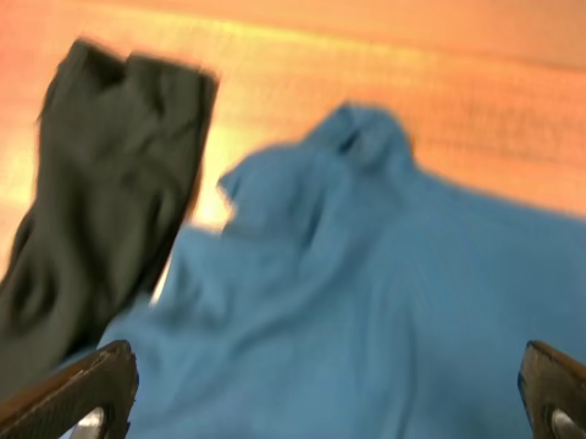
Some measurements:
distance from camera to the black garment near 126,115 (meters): 0.315
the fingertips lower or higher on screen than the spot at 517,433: higher
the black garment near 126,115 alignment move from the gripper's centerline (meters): left: 0.164 / up: 0.009
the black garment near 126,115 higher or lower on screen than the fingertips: higher
